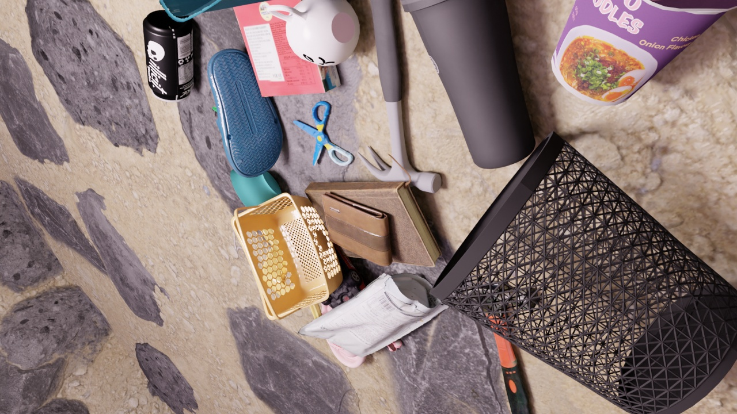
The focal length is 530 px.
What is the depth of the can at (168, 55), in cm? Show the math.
Endpoints: (164, 10), (167, 100)
True size: about 16.2 cm
Size in pixels = sqrt((167 - 164)^2 + (100 - 10)^2) = 90 px
Depth = focal length * true size / size in pixels = 530 * 16.2 / 90 = 95.4 cm
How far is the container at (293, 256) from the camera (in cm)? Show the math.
Endpoints: (269, 199), (310, 306)
True size: about 18.6 cm
Size in pixels = sqrt((310 - 269)^2 + (306 - 199)^2) = 115 px
Depth = focal length * true size / size in pixels = 530 * 18.6 / 115 = 85.7 cm
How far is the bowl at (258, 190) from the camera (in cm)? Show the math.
Endpoints: (233, 188), (280, 188)
True size: about 8.7 cm
Size in pixels = 280 - 233 = 47 px
Depth = focal length * true size / size in pixels = 530 * 8.7 / 47 = 98.1 cm
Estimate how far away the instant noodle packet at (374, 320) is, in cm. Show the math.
Endpoints: (299, 332), (447, 306)
True size: about 26.4 cm
Size in pixels = sqrt((447 - 299)^2 + (332 - 306)^2) = 150 px
Depth = focal length * true size / size in pixels = 530 * 26.4 / 150 = 93.3 cm
